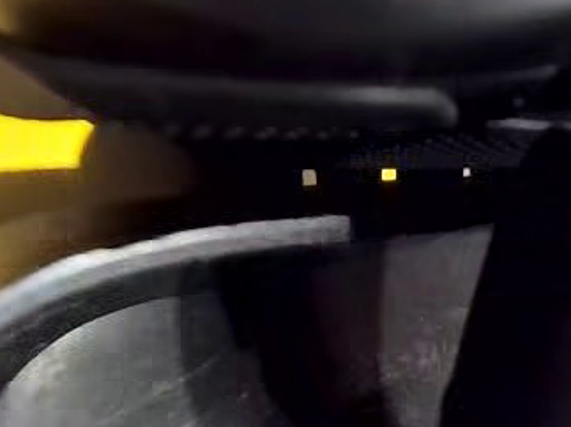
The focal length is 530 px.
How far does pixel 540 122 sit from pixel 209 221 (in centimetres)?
4.1

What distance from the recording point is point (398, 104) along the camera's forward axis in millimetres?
59

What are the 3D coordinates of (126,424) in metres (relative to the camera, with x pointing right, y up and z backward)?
(-0.024, -0.032, -0.080)

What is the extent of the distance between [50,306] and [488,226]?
0.206 feet

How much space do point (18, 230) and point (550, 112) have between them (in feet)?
0.21

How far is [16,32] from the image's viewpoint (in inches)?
2.34

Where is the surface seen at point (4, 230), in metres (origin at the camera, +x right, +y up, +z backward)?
(-0.037, -0.003, -0.077)

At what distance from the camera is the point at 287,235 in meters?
0.06

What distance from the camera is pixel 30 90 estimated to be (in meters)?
0.09

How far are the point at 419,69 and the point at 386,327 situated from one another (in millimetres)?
59

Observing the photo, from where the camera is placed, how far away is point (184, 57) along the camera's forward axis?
58mm

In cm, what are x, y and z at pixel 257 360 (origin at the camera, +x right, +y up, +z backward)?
(-0.5, -2.5, -8.9)

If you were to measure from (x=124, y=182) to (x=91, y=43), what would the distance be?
0.098ft

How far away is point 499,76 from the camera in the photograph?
5.4 cm

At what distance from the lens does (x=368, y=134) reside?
68 mm

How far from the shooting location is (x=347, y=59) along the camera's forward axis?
0.05 metres

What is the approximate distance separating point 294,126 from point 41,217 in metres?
0.03

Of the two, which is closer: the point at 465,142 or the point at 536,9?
the point at 536,9

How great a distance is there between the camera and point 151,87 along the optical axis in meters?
0.06
